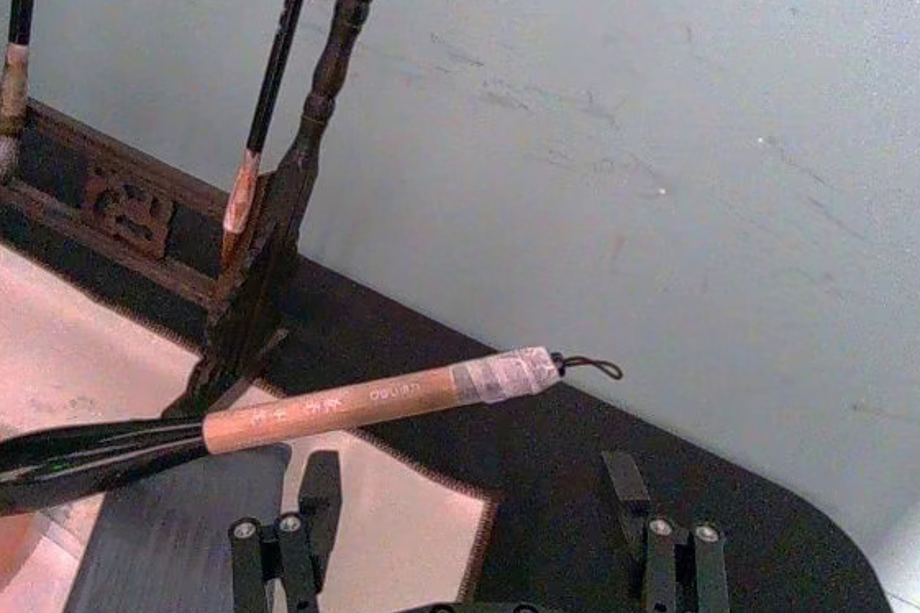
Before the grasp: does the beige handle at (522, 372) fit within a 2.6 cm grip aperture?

Yes

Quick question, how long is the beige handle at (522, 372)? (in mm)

113 mm

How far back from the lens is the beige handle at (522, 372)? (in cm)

20.2 cm

